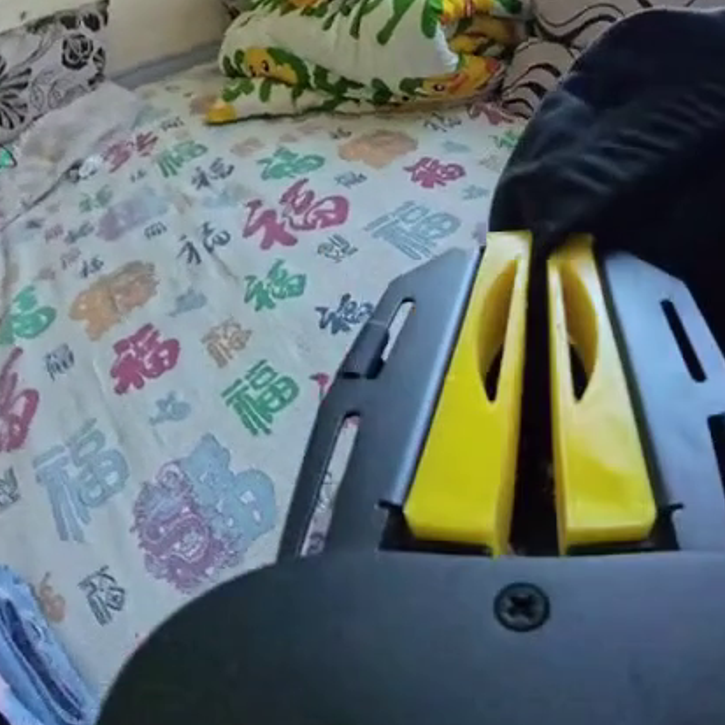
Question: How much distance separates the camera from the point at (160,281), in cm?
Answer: approx. 109.2 cm

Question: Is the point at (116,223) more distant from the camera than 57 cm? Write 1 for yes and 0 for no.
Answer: 1

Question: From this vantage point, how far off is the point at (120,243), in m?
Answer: approx. 1.231 m

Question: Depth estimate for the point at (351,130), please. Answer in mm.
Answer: approx. 1421 mm

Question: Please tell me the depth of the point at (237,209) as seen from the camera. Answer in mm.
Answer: approx. 1216 mm

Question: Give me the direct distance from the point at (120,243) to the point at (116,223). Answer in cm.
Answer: approx. 10.3 cm

